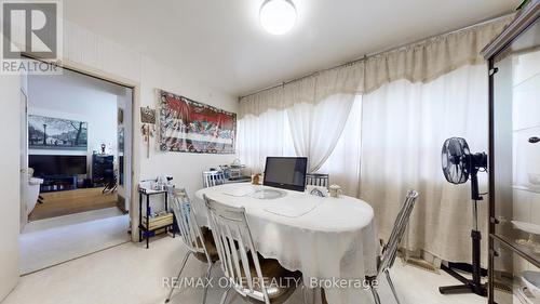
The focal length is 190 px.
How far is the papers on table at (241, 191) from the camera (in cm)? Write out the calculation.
Edge pixels: (223, 193), (254, 190)
True size ≈ 31.0 cm
Size in pixels = √((254 - 223)² + (193 - 190)²) = 31 px
Depth = focal length × true size / size in pixels = 190 × 31.0 / 31 = 190.0 cm
